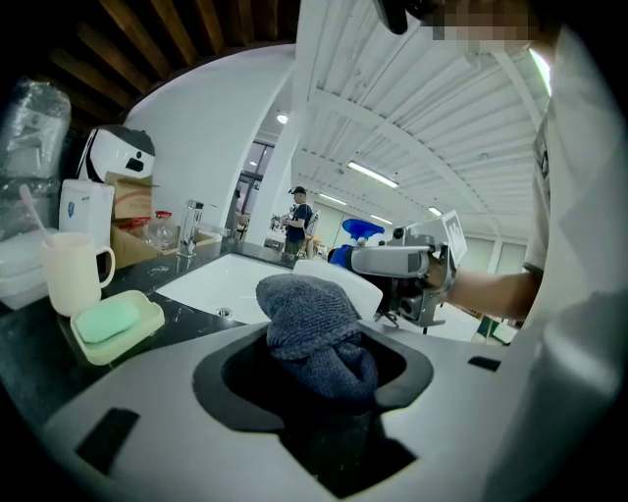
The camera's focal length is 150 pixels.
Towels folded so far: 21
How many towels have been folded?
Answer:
21 towels have been folded so far.
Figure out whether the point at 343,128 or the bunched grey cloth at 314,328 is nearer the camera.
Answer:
the bunched grey cloth at 314,328
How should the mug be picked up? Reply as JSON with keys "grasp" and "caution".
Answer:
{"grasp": "grip the handle or close around the body", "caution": "keep it upright and avoid knocking the toothbrush inside"}
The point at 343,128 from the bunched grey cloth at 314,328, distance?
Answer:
approx. 2954 mm
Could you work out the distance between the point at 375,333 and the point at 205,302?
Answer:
approx. 488 mm
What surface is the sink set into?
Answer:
A black countertop
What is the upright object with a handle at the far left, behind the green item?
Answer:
A light-coloured mug
